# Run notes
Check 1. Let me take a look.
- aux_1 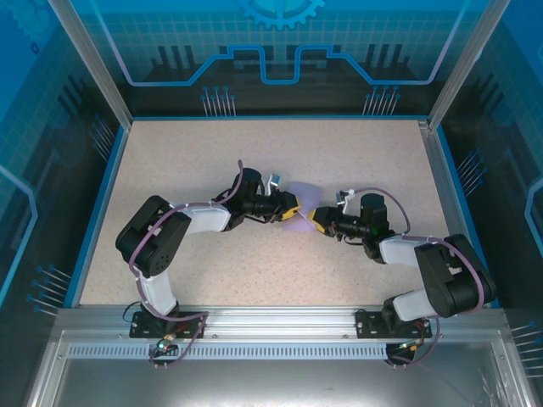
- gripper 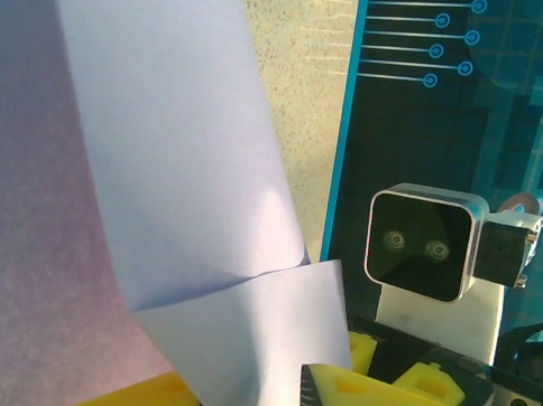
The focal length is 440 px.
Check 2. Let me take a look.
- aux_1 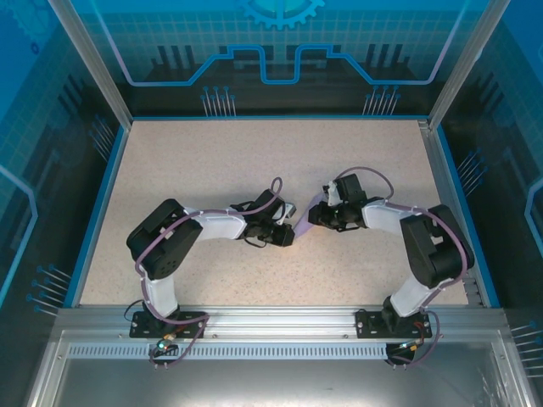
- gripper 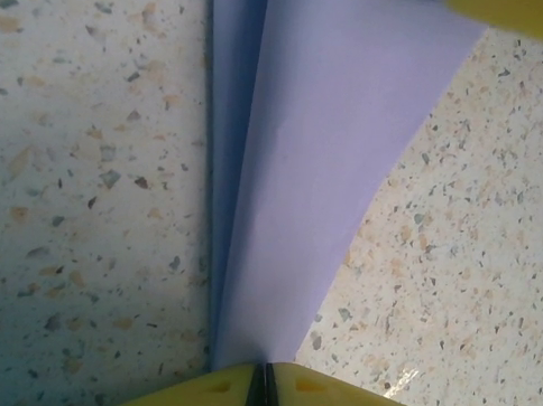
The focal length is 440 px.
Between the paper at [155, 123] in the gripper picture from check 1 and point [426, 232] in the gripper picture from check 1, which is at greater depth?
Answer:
point [426, 232] in the gripper picture from check 1
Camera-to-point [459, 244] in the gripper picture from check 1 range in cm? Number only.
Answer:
16.8
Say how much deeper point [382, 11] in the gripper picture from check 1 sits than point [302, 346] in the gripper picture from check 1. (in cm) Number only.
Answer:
48.6
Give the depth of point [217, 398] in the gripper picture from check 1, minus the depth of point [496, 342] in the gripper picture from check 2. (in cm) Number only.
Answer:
-5.4
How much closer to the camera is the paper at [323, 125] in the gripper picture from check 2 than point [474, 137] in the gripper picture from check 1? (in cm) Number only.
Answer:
48.0
